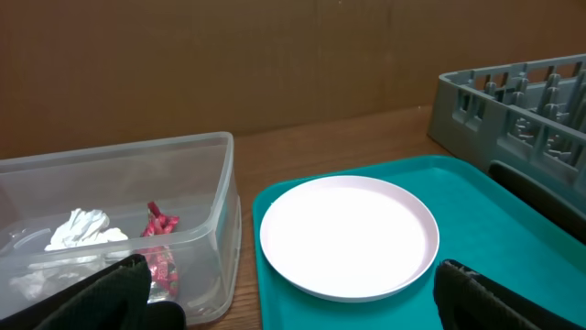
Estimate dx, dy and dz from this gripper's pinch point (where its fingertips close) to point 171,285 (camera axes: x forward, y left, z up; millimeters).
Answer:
(139, 96, -61)

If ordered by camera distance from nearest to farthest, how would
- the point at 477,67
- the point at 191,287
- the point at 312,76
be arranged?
the point at 191,287
the point at 312,76
the point at 477,67

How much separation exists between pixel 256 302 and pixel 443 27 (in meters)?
0.604

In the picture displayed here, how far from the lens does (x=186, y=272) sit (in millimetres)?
232

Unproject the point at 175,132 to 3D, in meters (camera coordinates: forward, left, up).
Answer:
(0.597, 0.239, 0.067)

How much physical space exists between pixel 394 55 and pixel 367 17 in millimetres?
94

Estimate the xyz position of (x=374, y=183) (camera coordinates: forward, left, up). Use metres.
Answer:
(0.385, -0.104, -0.023)

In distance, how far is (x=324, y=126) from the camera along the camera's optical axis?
2.012 ft

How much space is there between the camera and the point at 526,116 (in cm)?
33.3

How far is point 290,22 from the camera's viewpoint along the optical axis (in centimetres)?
53.0

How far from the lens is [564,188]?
30.2 centimetres

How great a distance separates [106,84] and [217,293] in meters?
0.467

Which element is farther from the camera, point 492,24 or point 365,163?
point 492,24

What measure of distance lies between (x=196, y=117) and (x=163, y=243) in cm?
42.2

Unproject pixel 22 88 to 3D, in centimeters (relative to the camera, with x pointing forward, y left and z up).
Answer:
(51.6, 47.6, 13.5)

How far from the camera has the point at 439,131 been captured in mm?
501

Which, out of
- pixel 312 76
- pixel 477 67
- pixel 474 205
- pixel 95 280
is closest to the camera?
pixel 95 280

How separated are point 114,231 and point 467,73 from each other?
570 mm

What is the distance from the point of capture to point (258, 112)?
0.603 m

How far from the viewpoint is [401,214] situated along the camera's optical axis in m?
0.349

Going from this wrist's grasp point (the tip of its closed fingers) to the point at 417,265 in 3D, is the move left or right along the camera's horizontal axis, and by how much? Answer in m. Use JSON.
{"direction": "right", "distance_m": 0.120}

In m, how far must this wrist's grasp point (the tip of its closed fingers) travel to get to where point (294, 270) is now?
0.212

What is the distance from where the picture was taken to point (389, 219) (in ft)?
1.144

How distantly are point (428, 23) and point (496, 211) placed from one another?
0.403 meters

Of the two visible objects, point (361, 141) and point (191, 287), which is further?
point (361, 141)

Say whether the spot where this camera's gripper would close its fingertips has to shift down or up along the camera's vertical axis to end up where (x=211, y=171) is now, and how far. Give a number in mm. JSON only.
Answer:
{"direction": "up", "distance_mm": 26}

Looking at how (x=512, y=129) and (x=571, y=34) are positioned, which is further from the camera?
(x=571, y=34)
